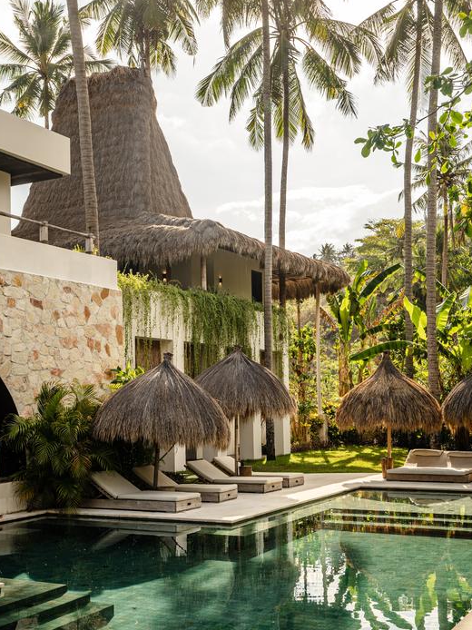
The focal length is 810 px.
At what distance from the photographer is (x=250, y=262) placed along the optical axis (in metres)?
24.4

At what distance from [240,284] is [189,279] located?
9.18 ft

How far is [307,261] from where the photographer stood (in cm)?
2253

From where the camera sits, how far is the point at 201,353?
19.4 m

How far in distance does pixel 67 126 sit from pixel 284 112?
663 centimetres

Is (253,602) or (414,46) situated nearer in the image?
(253,602)

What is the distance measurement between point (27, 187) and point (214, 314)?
37.0 feet

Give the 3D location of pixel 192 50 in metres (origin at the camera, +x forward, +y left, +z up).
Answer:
(26.74, 1.43, 8.78)

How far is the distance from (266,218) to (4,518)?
11.3 meters

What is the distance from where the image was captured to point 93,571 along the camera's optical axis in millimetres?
8490

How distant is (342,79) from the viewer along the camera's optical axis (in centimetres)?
2475

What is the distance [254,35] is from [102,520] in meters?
16.5

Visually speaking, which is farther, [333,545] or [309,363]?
[309,363]

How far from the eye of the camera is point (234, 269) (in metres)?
23.9

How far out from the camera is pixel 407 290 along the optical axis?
22060 millimetres

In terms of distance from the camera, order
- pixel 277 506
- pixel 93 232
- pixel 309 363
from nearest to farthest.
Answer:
pixel 277 506 < pixel 93 232 < pixel 309 363

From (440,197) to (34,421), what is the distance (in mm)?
20682

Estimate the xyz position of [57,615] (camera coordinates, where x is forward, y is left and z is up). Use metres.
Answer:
(6.79, 1.48, -2.49)

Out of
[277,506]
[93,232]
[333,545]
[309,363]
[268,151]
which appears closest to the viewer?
[333,545]

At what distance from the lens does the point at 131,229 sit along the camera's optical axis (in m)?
19.2

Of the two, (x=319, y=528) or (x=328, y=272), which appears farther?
(x=328, y=272)

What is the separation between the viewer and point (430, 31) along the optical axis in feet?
77.3

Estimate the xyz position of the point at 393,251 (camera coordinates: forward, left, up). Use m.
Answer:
(40.16, -7.78, 3.12)
